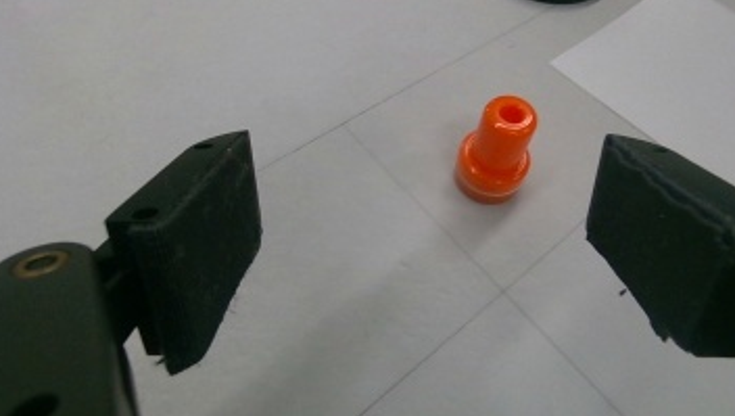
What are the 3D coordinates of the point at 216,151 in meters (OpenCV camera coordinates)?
(-0.031, -0.012, 0.094)

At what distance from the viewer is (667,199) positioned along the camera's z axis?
77mm

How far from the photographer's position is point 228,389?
0.13m

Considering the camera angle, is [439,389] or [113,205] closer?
[439,389]

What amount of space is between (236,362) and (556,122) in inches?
6.01

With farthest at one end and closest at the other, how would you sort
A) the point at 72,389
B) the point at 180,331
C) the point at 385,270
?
the point at 385,270 → the point at 180,331 → the point at 72,389

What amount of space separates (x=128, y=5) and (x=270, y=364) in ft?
0.62

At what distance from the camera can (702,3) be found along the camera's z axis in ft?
0.75

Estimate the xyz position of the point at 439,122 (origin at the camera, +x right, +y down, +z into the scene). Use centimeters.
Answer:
(3.0, -3.6, 18.6)

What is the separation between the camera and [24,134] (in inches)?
7.17

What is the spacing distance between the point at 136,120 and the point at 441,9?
0.15 metres

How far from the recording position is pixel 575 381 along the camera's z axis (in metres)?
0.13

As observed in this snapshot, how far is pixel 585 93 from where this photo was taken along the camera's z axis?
196mm

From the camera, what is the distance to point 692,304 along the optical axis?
0.237 feet

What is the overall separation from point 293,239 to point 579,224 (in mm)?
103

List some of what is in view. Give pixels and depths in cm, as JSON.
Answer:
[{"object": "orange stamp", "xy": [495, 149], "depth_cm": 14.9}, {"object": "paper", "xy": [713, 99], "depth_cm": 19.4}]

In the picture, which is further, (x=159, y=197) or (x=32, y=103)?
(x=32, y=103)

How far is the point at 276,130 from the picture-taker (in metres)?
0.18
